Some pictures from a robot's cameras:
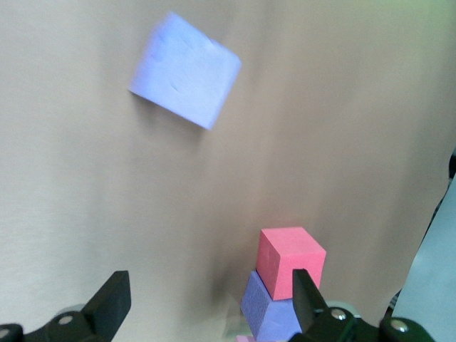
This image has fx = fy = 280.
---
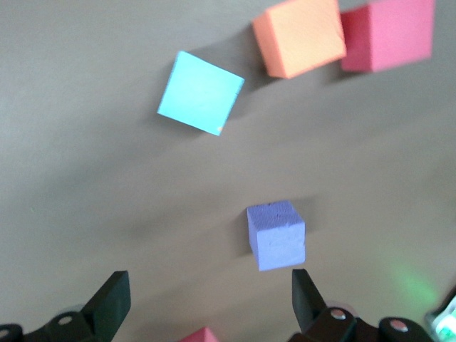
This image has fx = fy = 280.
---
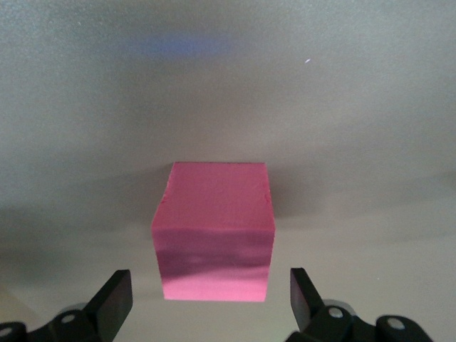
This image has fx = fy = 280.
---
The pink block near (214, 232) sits 5 centimetres from the gripper's fingertips.
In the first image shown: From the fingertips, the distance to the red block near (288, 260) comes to 17 centimetres.
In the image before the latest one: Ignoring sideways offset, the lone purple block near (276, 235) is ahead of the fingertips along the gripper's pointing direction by 16 centimetres.
